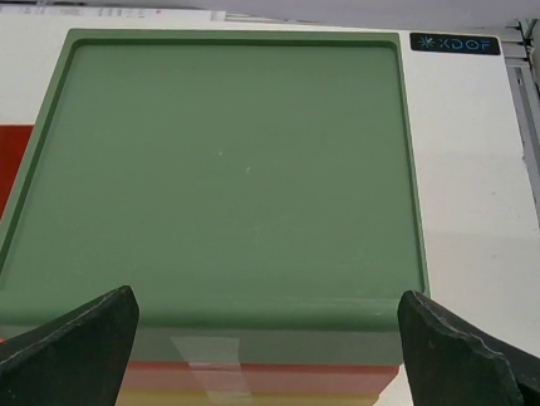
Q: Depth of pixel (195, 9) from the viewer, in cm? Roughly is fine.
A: About 70 centimetres.
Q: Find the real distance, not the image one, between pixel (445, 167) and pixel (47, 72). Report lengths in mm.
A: About 476 millimetres.
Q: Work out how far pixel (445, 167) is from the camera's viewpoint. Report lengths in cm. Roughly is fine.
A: About 52 centimetres.
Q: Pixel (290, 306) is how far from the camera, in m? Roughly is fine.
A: About 0.21 metres.
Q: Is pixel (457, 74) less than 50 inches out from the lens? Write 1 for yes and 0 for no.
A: 1
